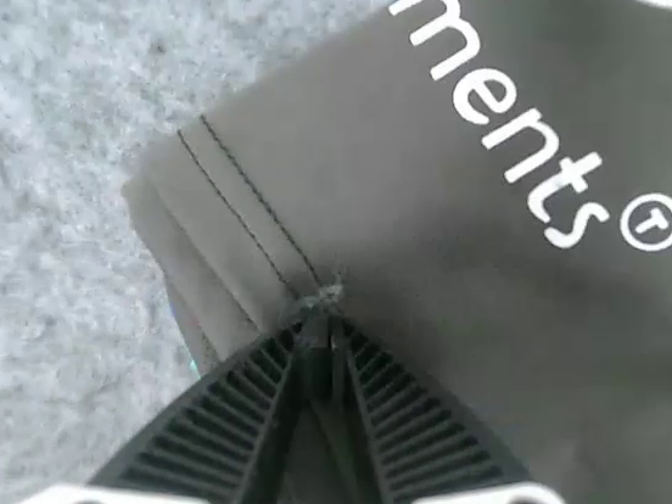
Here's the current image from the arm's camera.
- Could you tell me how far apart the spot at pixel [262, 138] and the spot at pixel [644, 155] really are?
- 0.098 m.
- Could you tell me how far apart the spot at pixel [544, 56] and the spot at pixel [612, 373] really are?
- 0.082 m.
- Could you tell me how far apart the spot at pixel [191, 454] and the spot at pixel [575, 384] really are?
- 0.094 m.
